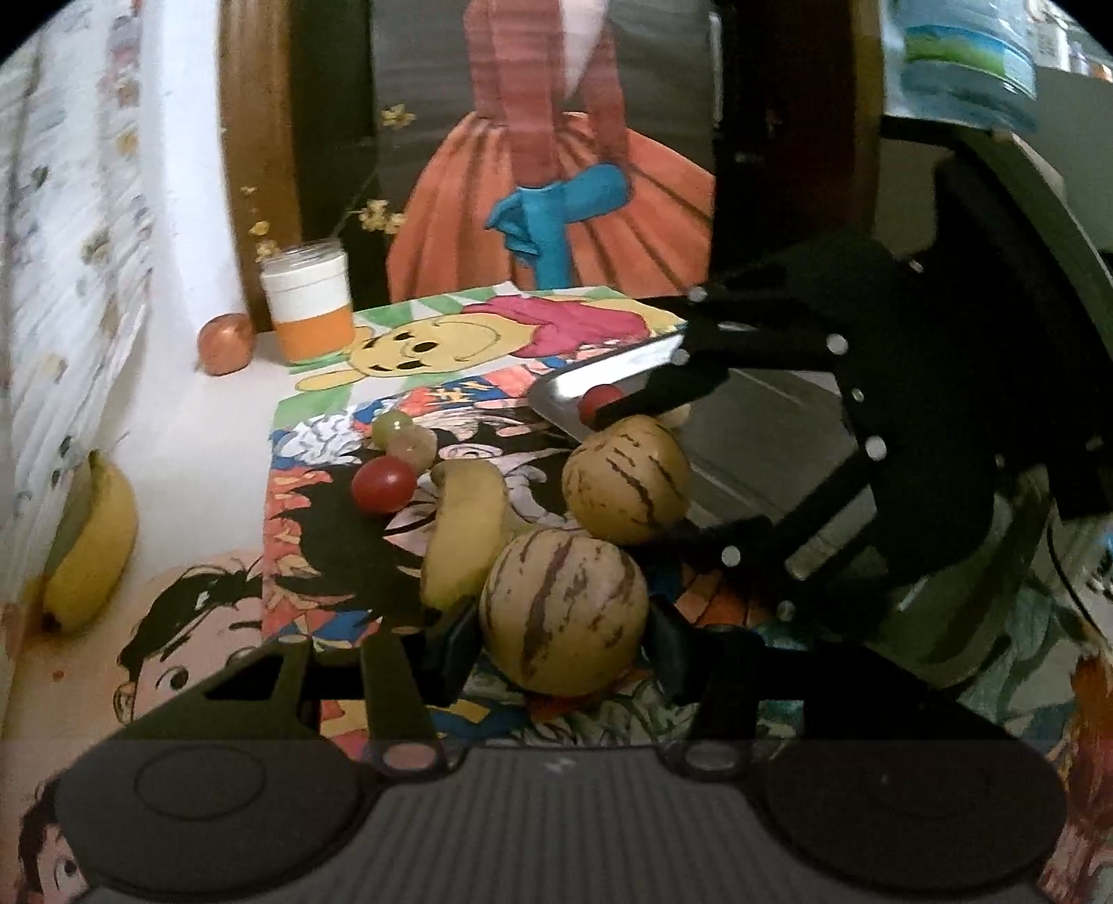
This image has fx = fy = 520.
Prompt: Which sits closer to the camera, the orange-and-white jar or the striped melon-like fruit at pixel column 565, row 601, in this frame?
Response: the striped melon-like fruit

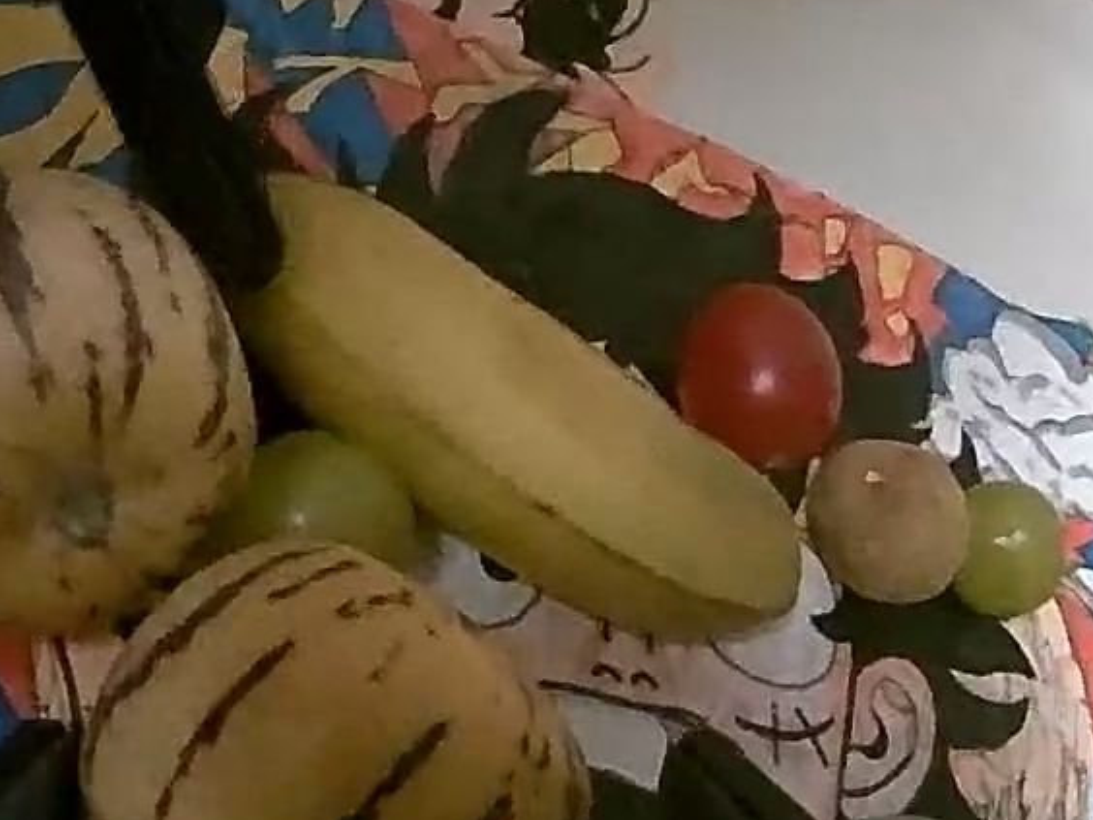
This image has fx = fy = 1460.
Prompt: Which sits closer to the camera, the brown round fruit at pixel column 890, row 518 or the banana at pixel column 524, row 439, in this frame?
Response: the banana

